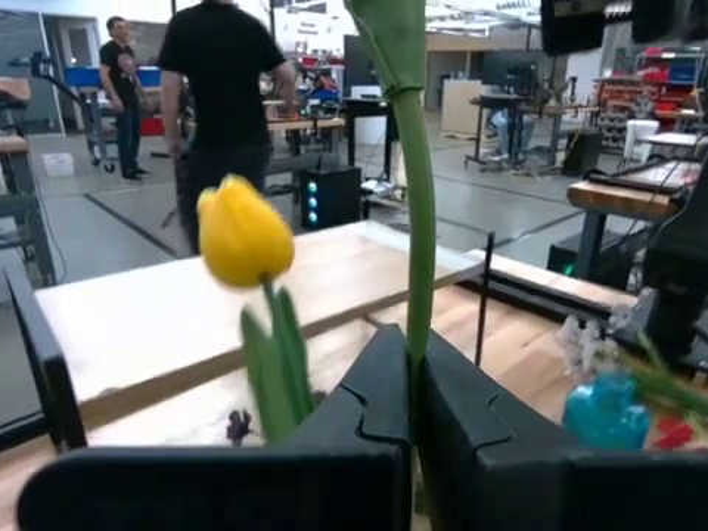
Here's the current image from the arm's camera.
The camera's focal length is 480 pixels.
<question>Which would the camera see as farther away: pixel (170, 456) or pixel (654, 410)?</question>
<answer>pixel (654, 410)</answer>
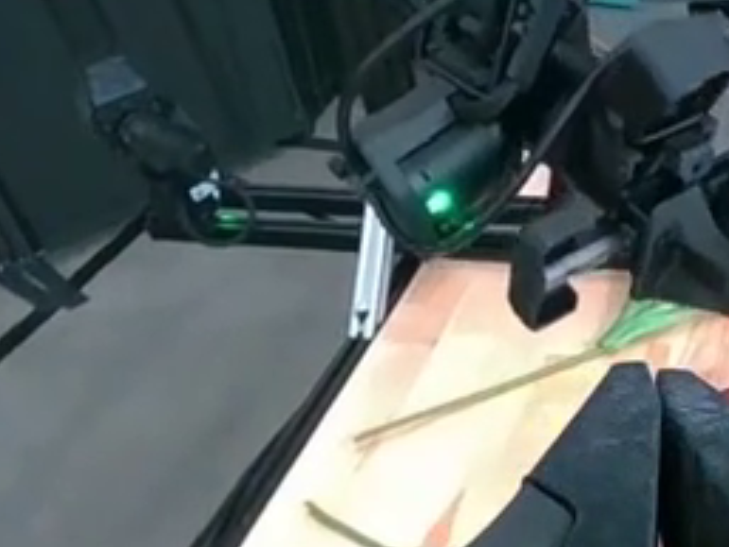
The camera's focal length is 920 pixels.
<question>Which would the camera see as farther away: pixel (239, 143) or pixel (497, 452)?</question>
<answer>pixel (239, 143)</answer>
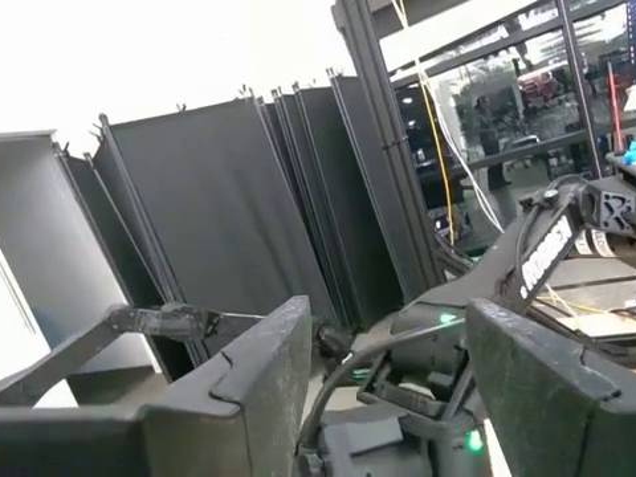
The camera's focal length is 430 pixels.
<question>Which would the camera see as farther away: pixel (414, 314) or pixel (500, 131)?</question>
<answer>pixel (500, 131)</answer>
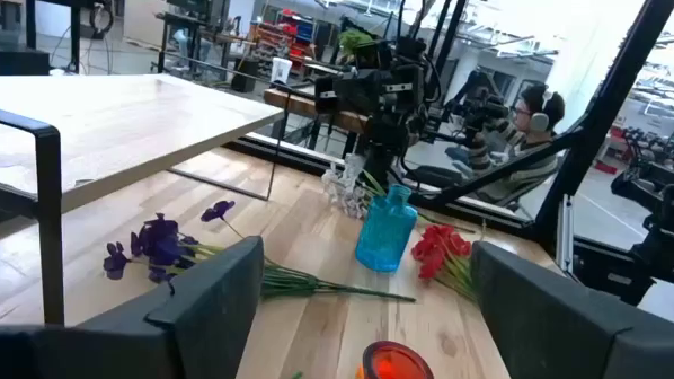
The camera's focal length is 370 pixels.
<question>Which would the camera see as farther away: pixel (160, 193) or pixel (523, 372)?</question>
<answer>pixel (160, 193)</answer>
